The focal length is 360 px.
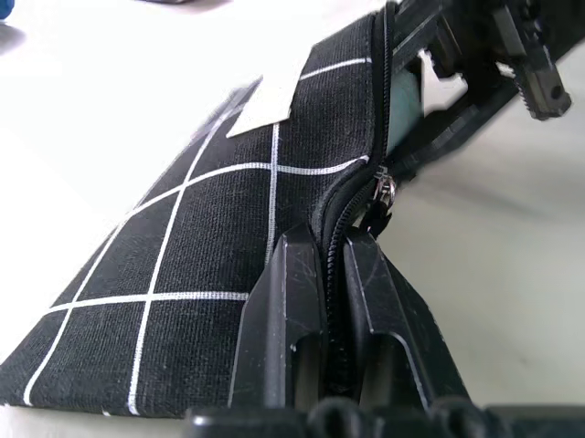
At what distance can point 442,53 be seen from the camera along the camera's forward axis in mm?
157

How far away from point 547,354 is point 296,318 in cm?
12.4

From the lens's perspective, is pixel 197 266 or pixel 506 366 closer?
pixel 197 266

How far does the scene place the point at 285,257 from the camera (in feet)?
0.24

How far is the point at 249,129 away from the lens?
0.427ft

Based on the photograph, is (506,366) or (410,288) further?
(506,366)

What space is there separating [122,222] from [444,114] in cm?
14.6

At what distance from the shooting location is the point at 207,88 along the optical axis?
0.883ft

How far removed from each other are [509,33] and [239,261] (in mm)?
129

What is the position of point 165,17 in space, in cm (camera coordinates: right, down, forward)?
(-13.6, -21.9, 38.5)

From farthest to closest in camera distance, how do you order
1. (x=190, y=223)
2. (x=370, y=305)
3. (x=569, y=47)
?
(x=569, y=47) → (x=190, y=223) → (x=370, y=305)

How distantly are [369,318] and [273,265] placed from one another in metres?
0.02

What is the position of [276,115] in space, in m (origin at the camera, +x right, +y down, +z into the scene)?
(-0.006, -0.037, 0.128)

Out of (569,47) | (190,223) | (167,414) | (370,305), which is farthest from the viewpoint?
(569,47)

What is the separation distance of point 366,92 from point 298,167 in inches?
1.32

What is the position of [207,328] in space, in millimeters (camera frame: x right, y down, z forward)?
(-22, 28, 92)

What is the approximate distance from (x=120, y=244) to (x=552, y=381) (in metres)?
0.16

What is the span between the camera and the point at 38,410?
0.12 meters

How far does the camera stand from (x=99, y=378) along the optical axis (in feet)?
0.33

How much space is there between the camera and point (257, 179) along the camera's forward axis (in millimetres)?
114

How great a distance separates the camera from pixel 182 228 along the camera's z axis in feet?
0.38

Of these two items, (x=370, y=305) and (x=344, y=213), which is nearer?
(x=370, y=305)

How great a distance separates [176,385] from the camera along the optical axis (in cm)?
8.8
